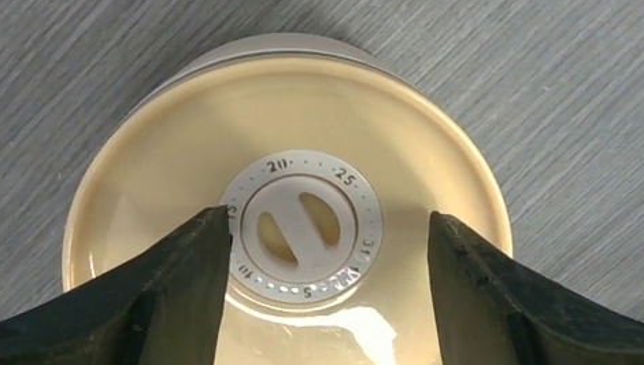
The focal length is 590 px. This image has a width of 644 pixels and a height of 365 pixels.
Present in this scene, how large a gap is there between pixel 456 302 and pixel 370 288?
4.4 centimetres

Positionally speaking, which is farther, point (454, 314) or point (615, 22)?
point (615, 22)

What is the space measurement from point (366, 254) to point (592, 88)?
122mm

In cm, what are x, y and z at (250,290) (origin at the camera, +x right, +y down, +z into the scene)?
(-1.8, 2.7, 15.4)

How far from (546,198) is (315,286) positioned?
0.390ft

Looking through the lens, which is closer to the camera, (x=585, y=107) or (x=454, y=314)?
(x=454, y=314)

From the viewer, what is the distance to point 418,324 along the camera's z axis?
6.34 inches

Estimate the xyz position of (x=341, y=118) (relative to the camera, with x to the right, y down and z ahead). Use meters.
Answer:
(0.005, -0.015, 0.140)

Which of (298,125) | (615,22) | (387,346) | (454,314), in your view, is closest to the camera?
(454,314)

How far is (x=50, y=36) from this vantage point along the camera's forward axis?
198 mm

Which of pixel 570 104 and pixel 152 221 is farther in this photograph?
pixel 570 104

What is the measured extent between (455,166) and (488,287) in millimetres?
56

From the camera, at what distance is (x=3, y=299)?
0.755 ft

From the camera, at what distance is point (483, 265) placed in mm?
103

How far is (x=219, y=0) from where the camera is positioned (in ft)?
0.648

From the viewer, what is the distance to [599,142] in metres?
0.224

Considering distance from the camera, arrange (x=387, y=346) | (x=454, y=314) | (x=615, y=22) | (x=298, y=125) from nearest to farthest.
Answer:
(x=454, y=314) < (x=298, y=125) < (x=387, y=346) < (x=615, y=22)

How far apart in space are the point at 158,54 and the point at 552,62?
5.54 inches

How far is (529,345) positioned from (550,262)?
17.9 centimetres

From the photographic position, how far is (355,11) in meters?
0.202

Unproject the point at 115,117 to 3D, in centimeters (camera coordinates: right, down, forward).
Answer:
(-7.2, -2.3, 20.9)

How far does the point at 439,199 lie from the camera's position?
0.148m

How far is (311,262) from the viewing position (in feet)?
0.501
